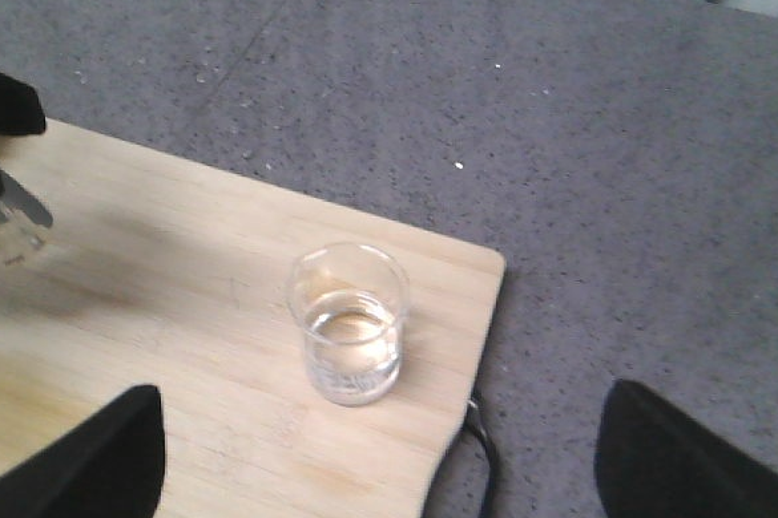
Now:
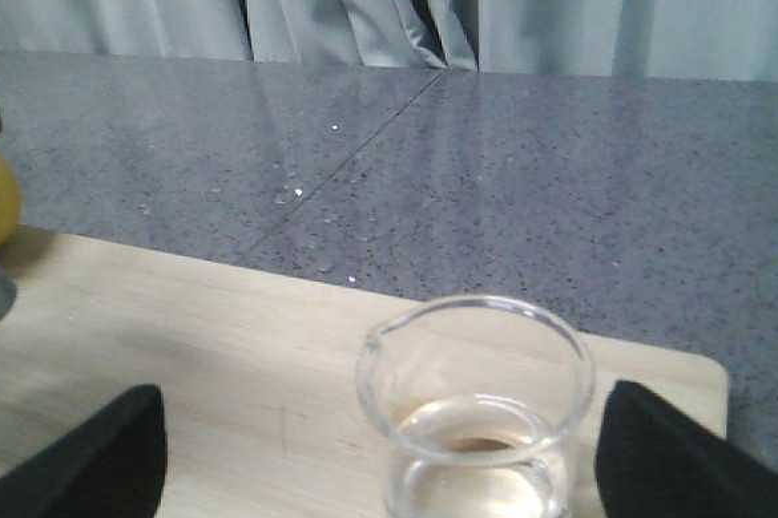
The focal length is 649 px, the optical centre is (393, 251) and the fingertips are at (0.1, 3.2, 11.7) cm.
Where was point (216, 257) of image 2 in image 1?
[155, 137]
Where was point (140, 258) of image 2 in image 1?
[97, 143]
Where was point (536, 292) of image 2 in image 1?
[402, 187]
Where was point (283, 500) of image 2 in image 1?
[239, 339]
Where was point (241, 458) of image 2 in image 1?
[209, 313]
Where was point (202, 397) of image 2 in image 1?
[175, 269]
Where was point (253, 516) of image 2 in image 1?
[222, 348]
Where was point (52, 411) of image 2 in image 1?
[68, 275]
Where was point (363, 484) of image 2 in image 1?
[287, 330]
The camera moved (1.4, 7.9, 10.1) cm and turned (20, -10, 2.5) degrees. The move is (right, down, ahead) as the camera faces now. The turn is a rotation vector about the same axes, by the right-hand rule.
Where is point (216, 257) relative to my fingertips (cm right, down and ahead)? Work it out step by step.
Match in image 1: (155, 137)
Lens distortion: small
Without the rotation = (155, 137) rotated by (-20, 10, -2.5) degrees = (278, 374)
Parallax in y = 374 - 257 = 117 px
Pixels from centre = 374 - 251 = 123 px
Depth = (focal length · move down - pixels from centre · move ahead) / parallax = (649 · 7.9 - 123 · 10.1) / 117 = (5127.1 - 1242.3) / 117 = 3884.8 / 117 = 33.2 cm
Right of the camera = (x - centre x) · depth / focal length = (216 - 393) · 33.2 / 649 = -9.1 cm
Down from the camera = (y - centre y) · depth / focal length = (257 - 251) · 33.2 / 649 = 0.3 cm
From the fingertips = (right, down, depth) - fingertips = (-9.1, 0.3, 33.2) - (0.1, 3.2, 11.7) = (-9.2, -2.9, 21.5) cm
Between the fingers? no
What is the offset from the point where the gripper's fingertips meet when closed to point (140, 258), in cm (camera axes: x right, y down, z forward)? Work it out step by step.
Match in image 1: (97, 143)
Lens distortion: small
Without the rotation = (97, 143) rotated by (-20, 10, -2.5) degrees = (225, 382)
Parallax in y = 382 - 258 = 124 px
Pixels from centre = 382 - 251 = 131 px
Depth = (focal length · move down - pixels from centre · move ahead) / parallax = (649 · 7.9 - 131 · 10.1) / 124 = (5127.1 - 1323.1) / 124 = 3804 / 124 = 30.7 cm
Right of the camera = (x - centre x) · depth / focal length = (140 - 393) · 30.7 / 649 = -12.0 cm
Down from the camera = (y - centre y) · depth / focal length = (258 - 251) · 30.7 / 649 = 0.3 cm
From the fingertips = (right, down, depth) - fingertips = (-12.0, 0.3, 30.7) - (0.1, 3.2, 11.7) = (-12.1, -2.9, 19.0) cm
Between the fingers? no
